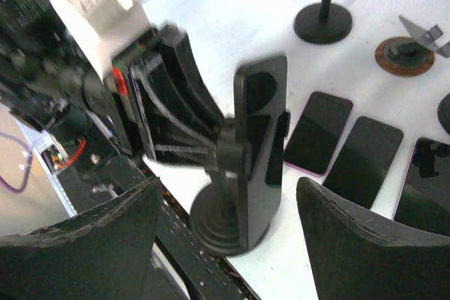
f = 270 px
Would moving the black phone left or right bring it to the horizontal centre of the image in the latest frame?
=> left
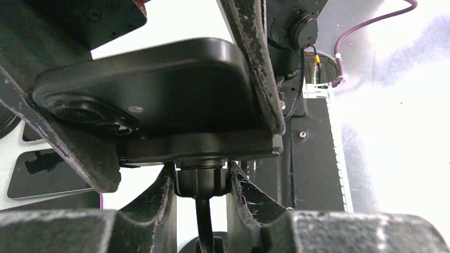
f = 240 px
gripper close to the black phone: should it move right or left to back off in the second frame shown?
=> right
